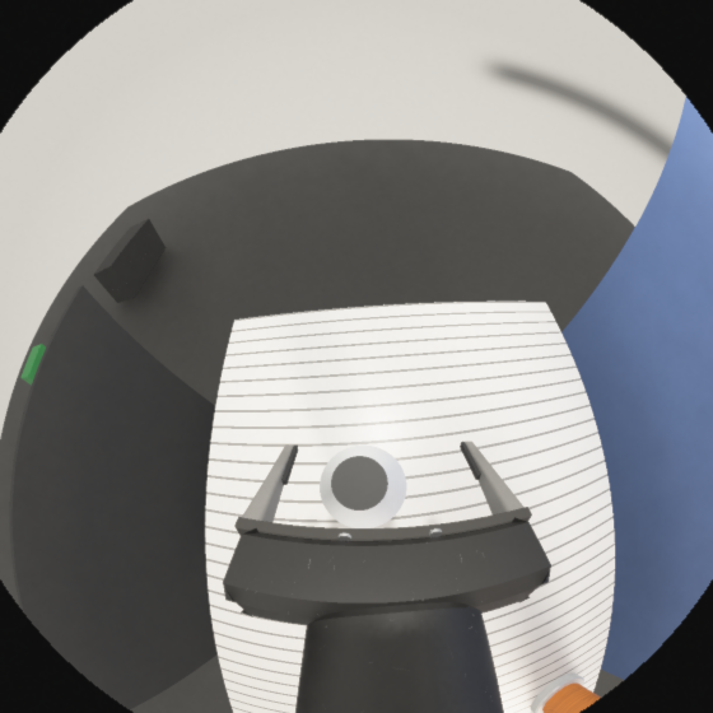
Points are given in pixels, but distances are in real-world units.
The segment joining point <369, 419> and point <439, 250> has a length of 1.44 m.
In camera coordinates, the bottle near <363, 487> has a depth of 0.12 m.
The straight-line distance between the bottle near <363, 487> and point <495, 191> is 2.88 m.
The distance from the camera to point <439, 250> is 1.45 m.
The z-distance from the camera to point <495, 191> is 1.98 m.
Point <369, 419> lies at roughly 0.32 m from the camera.
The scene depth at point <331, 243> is 1.53 m.
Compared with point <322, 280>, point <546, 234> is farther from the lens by 0.24 m.
